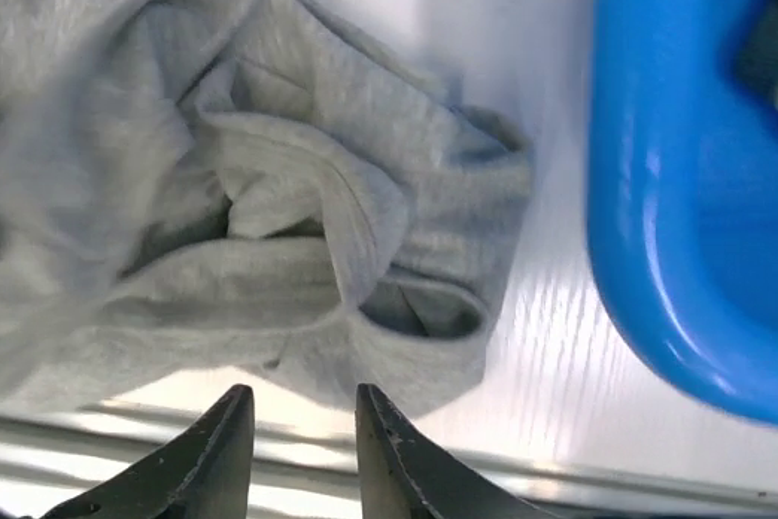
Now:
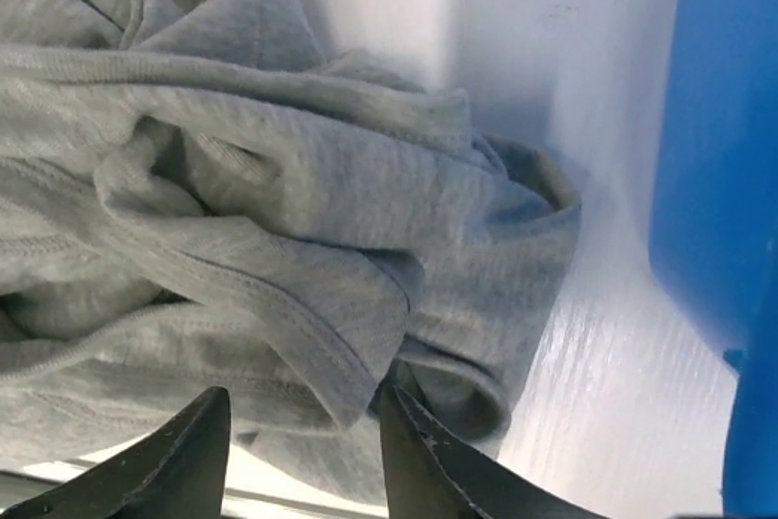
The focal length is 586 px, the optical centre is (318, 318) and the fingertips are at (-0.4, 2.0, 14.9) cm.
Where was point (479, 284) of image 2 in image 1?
[459, 213]
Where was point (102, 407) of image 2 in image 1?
[153, 338]
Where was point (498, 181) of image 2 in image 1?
[469, 126]
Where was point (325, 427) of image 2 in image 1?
[338, 347]
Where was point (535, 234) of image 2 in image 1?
[499, 170]
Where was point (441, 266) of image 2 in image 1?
[429, 199]
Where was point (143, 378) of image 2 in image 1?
[188, 308]
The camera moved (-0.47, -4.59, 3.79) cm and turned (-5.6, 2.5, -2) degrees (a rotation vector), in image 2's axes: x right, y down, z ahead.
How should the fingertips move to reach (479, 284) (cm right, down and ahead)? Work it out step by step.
In image 1: (459, 213)
Lens distortion: small
Without the rotation = (459, 213) rotated by (5.6, -2.5, 2) degrees = (440, 159)
Shift in y = 159 - 284 = -125 px
Pixels from centre = 159 - 318 = -159 px
Depth = (focal length · move down - pixels from centre · move ahead) / shift = (586 · (-4.59) - (-159) · 3.79) / (-125) = (-2689.74 - (-602.61)) / (-125) = -2087.13 / (-125) = 16.7 cm
Right of the camera = (x - centre x) · depth / focal length = (479 - 318) · 16.7 / 586 = 4.6 cm
Down from the camera = (y - centre y) · depth / focal length = (284 - 318) · 16.7 / 586 = -1.0 cm
From the fingertips = (right, down, depth) - fingertips = (4.6, -1.0, 16.7) - (-0.4, 2.0, 14.9) = (5.0, -3.0, 1.8) cm
Between the fingers? no
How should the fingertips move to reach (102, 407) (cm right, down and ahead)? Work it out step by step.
In image 1: (153, 338)
Lens distortion: small
Without the rotation = (153, 338) rotated by (5.6, -2.5, 2) degrees = (125, 274)
Shift in y = 274 - 407 = -133 px
Pixels from centre = 274 - 318 = -44 px
Depth = (focal length · move down - pixels from centre · move ahead) / shift = (586 · (-4.59) - (-44) · 3.79) / (-133) = (-2689.74 - (-166.76)) / (-133) = -2522.98 / (-133) = 19.0 cm
Right of the camera = (x - centre x) · depth / focal length = (102 - 318) · 19.0 / 586 = -7.0 cm
Down from the camera = (y - centre y) · depth / focal length = (407 - 318) · 19.0 / 586 = 2.9 cm
From the fingertips = (right, down, depth) - fingertips = (-7.0, 2.9, 19.0) - (-0.4, 2.0, 14.9) = (-6.6, 0.9, 4.1) cm
Between the fingers? no
